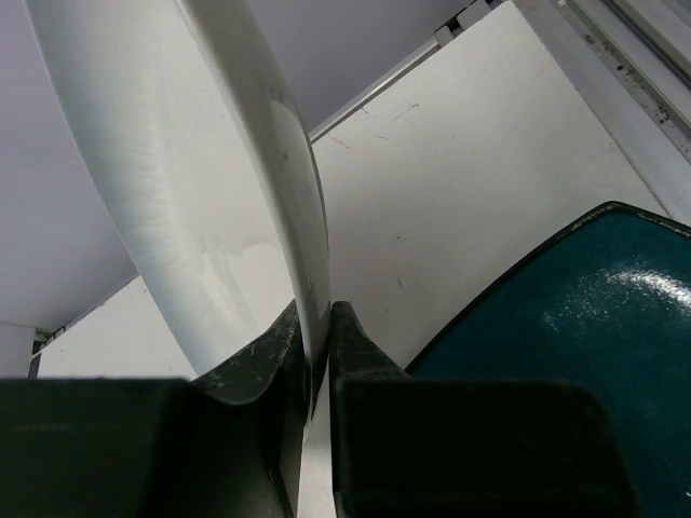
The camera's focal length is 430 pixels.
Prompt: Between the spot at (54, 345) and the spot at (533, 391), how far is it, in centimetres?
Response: That's roughly 65.5 centimetres.

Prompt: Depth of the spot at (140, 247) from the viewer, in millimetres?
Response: It's about 230 millimetres away.

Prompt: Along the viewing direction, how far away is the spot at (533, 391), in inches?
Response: About 1.3 inches.

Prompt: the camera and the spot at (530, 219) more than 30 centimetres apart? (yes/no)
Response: No

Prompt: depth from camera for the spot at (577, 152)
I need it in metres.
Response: That's 0.214 metres.

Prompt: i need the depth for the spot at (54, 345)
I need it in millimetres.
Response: Looks like 552 millimetres.

